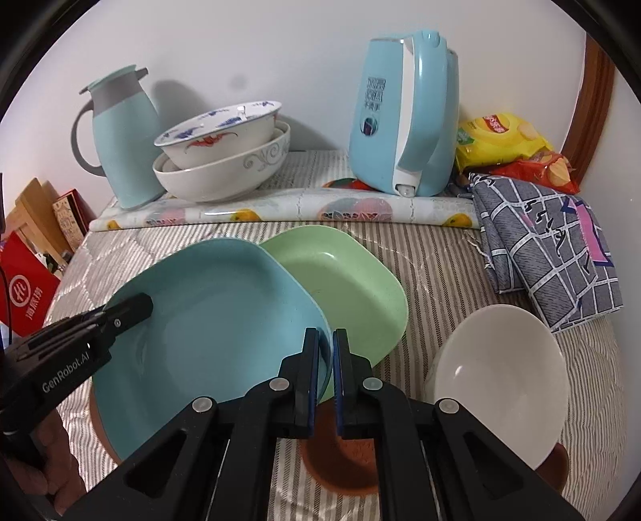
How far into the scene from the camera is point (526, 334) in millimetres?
136

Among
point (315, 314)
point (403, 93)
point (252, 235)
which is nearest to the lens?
point (315, 314)

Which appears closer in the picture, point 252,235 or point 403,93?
point 403,93

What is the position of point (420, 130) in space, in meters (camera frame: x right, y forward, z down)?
(0.080, 0.173, -0.122)

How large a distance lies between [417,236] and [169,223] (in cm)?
31.1

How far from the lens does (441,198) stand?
0.26 m

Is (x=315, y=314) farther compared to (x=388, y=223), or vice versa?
(x=388, y=223)

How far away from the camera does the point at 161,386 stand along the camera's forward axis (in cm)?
12.4

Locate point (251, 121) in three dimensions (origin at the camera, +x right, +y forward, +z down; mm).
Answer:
(-80, 222, -164)

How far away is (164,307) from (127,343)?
4.1cm

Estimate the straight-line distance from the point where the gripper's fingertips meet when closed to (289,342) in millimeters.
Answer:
23

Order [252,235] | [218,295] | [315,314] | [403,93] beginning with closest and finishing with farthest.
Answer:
[315,314] → [218,295] → [403,93] → [252,235]

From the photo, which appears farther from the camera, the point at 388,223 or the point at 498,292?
the point at 388,223

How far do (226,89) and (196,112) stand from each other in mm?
72

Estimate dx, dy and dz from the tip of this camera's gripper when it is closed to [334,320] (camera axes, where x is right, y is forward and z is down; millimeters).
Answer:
(6, 72, 2)

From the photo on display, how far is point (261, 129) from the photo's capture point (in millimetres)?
246

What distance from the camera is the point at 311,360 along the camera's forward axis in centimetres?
9.0

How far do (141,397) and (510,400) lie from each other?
0.28 m

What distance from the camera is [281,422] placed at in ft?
0.21

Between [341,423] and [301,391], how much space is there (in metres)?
0.02

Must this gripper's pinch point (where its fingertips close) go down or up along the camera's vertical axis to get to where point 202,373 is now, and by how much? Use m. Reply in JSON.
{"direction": "down", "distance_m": 0.027}

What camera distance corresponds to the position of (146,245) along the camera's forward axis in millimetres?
266

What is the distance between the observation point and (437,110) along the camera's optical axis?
157mm

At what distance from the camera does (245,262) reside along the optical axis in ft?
0.53

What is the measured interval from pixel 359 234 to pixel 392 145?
108mm

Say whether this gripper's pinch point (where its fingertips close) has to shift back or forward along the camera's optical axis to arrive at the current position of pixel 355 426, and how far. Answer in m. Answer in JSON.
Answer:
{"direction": "back", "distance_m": 0.065}

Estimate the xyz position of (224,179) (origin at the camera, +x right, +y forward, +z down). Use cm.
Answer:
(-10.9, 23.9, -10.2)
